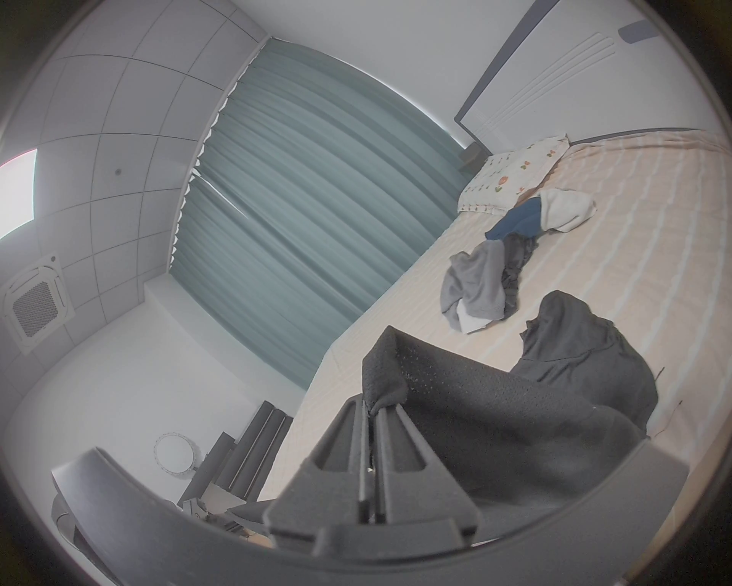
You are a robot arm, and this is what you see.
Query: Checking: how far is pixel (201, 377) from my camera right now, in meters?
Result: 1.97 meters
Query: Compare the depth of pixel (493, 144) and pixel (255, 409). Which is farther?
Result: Pixel (255, 409)
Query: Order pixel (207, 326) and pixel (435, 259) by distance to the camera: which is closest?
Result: Pixel (435, 259)
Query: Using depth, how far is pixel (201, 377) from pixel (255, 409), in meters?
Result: 0.82 meters
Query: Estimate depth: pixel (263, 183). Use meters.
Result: 1.59 meters
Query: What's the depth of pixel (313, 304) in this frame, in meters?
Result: 2.03 meters
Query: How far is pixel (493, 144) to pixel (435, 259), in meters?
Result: 0.81 meters
